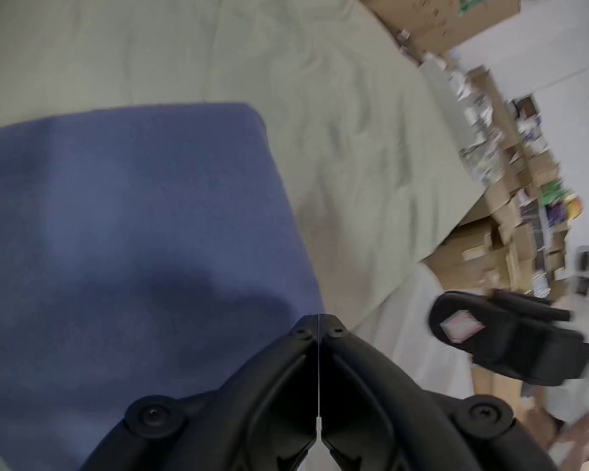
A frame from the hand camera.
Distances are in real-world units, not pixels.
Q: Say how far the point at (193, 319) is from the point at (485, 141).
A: Around 87.9 centimetres, point to point.
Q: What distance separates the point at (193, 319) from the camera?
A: Depth: 12.3 centimetres.
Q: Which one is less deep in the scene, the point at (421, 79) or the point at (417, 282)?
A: It looks like the point at (417, 282) is nearer.
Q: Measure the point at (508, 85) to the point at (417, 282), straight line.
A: They're about 272.4 centimetres apart.
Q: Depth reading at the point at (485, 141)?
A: Estimated at 57.1 centimetres.
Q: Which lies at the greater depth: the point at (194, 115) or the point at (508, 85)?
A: The more distant is the point at (508, 85).
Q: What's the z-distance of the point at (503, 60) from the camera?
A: 130.9 centimetres or so.
